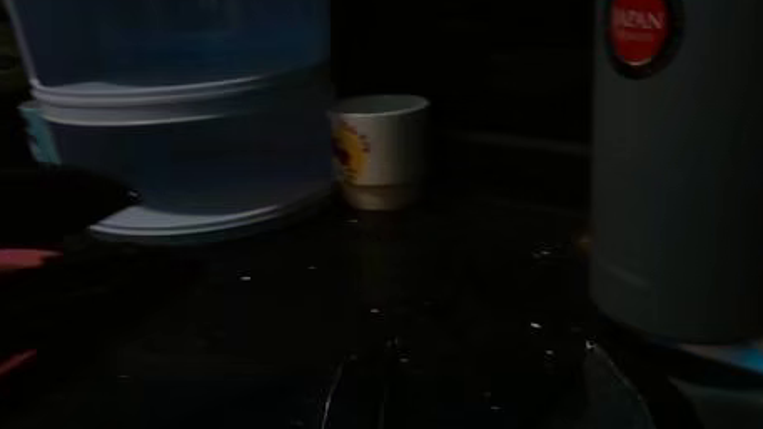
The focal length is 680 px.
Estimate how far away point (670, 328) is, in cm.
34.8
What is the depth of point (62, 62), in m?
0.50
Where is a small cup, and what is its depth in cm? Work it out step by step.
Position in the image: (379, 131)
Edge pixels: (334, 152), (424, 152)
Size in pixels = 424 - 334 = 90 px
Real size ≈ 7.1 cm
Depth = focal length * real size / size in pixels = 680 * 7.1 / 90 = 53.6 cm
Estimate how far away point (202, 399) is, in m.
0.32
